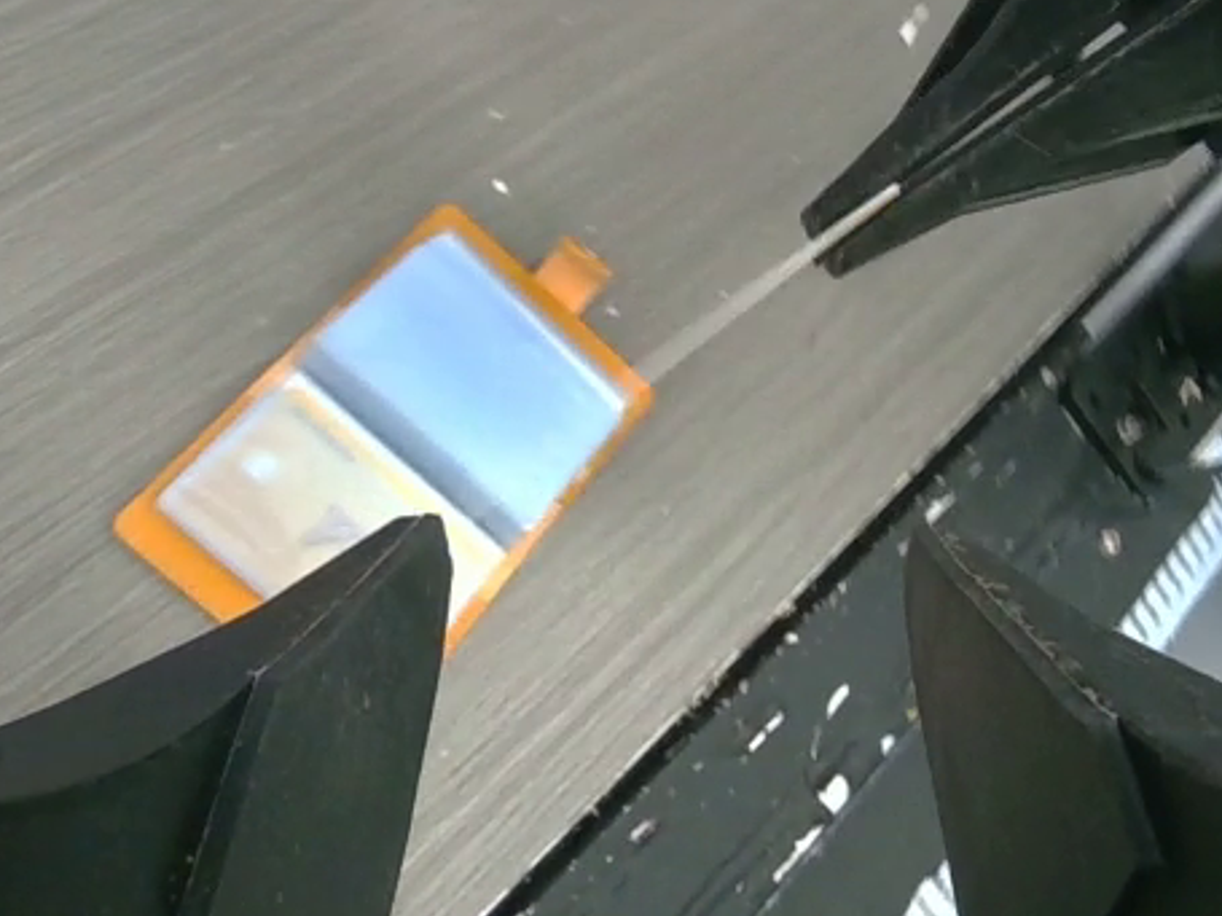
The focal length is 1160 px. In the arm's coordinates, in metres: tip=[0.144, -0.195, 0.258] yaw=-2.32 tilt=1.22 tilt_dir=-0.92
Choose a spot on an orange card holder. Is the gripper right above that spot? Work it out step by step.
Orange card holder: pixel (452, 401)
Where the gripper would land: (337, 668)
Offset right in the picture ≈ 0.027 m
Offset up in the picture ≈ 0.088 m
Picture right, in the arm's axes = (cos(yaw), sin(yaw)) = (cos(-2.32), sin(-2.32)) = (-0.681, -0.732)
Picture up, in the arm's axes = (-sin(yaw), cos(yaw)) = (0.732, -0.681)
Move = offset right × picture right + offset up × picture up = 0.027 × (-0.681, -0.732) + 0.088 × (0.732, -0.681) = (0.046, -0.080) m
Target = tip + move = (0.144, -0.195) + (0.046, -0.080) = (0.190, -0.275) m
Distance to move = √(0.046² + (-0.080)²) = 0.092 m
Lined up (within 0.02 m)? 0.092 ≥ 0.02, so no
